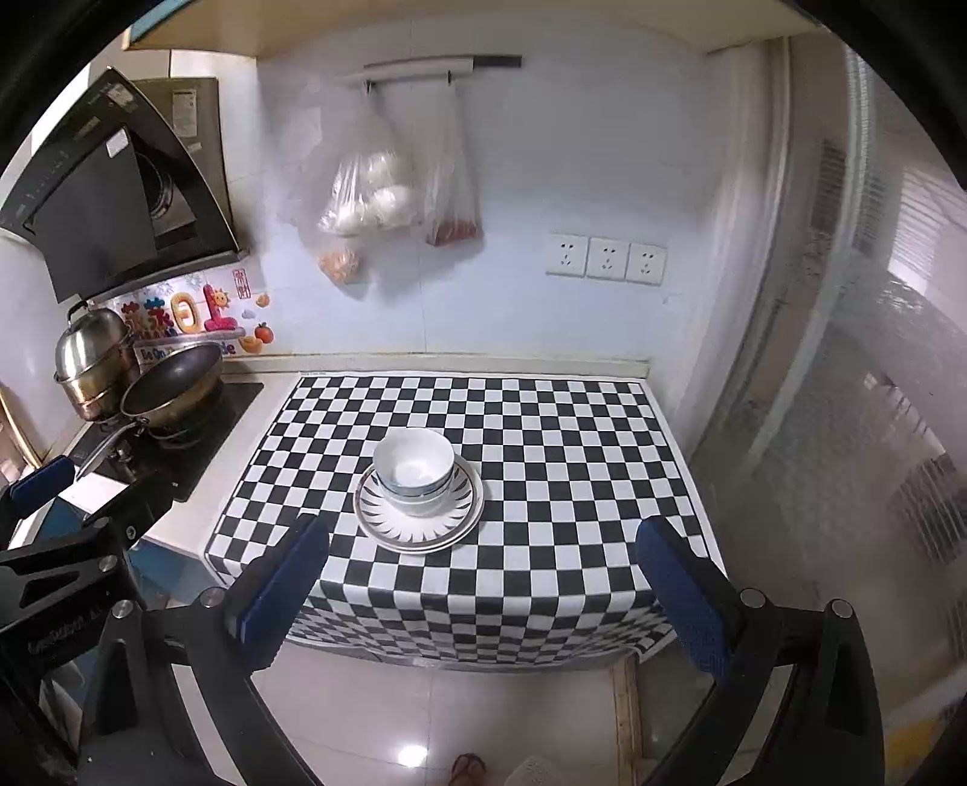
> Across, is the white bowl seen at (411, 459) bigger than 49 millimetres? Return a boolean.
True
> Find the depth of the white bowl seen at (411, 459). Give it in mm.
559 millimetres.
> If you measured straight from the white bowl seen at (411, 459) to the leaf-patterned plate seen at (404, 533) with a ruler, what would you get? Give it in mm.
118 millimetres.
